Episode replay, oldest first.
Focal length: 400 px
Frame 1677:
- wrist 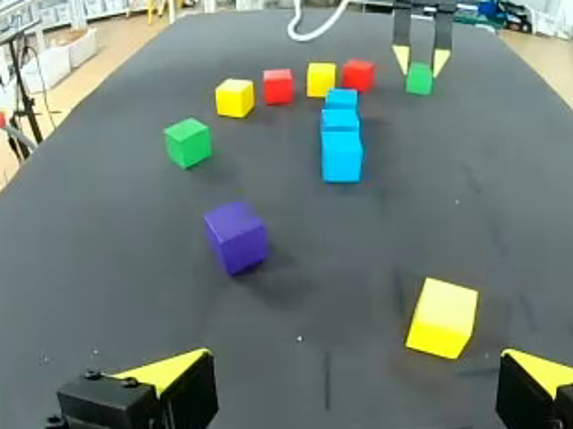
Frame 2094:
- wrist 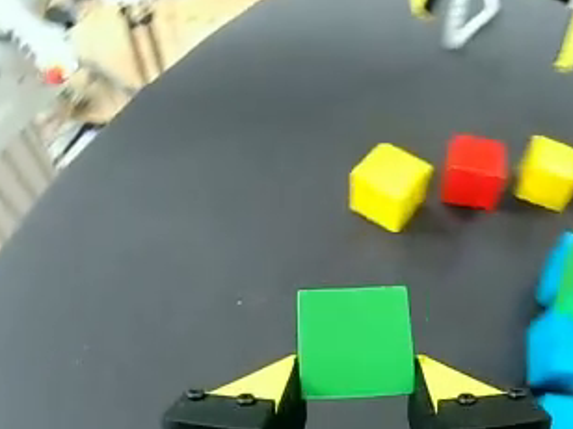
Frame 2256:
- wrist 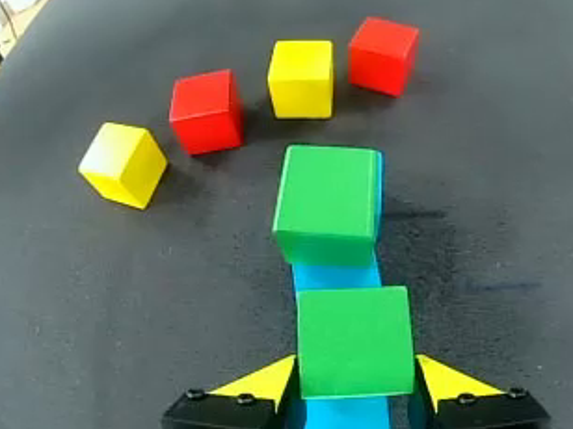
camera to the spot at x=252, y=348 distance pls 16 centimetres
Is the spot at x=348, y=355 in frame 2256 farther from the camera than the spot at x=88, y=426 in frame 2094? no
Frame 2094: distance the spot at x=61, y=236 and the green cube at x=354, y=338 22 centimetres
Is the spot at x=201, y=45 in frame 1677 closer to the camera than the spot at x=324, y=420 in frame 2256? no
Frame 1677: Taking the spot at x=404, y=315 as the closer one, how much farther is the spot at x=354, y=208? 7 centimetres
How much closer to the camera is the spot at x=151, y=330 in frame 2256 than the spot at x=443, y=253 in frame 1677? 9 centimetres
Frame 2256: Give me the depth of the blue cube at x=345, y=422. 11 centimetres
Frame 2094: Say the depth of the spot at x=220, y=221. 22 centimetres
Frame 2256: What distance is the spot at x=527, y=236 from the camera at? 16 centimetres
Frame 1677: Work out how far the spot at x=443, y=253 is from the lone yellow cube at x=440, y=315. 8 centimetres
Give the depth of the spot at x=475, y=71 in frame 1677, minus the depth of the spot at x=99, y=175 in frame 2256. 33 centimetres
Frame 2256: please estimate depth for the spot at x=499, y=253 16 centimetres
